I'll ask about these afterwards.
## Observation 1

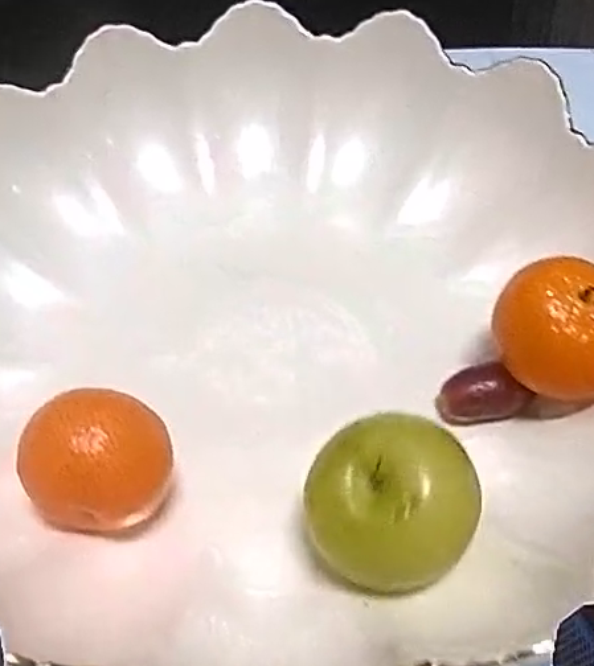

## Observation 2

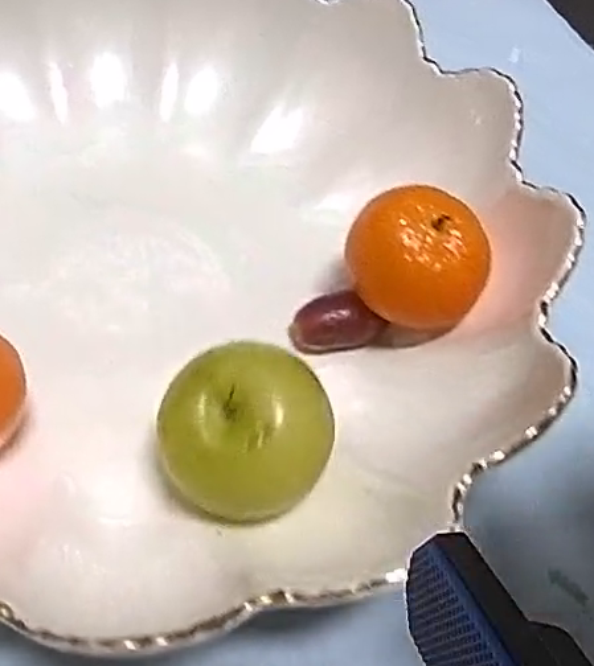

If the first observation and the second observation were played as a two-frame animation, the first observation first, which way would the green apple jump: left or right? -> left
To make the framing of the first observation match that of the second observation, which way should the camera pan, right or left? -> right
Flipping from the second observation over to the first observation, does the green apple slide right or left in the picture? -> right
